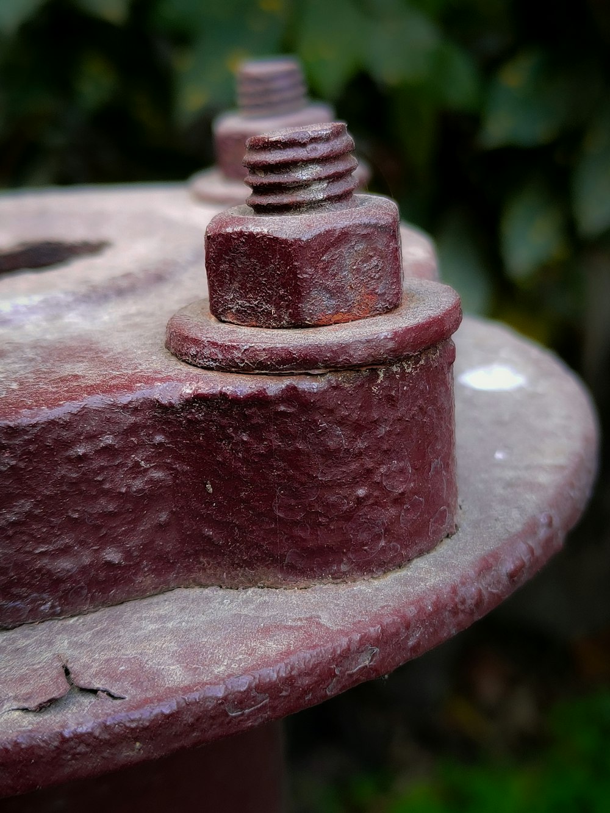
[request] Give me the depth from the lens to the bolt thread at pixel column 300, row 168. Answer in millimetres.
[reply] 211 millimetres, roughly.
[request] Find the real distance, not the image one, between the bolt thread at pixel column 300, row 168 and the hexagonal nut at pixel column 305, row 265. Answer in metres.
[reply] My estimate is 0.015 metres.
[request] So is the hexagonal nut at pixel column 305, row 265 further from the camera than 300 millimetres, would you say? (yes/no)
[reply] No
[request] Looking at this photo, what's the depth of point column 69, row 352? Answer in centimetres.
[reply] Roughly 22.3 centimetres from the viewpoint.
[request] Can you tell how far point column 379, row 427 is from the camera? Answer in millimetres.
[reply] 206 millimetres, roughly.
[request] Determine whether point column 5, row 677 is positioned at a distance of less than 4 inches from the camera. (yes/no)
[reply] No
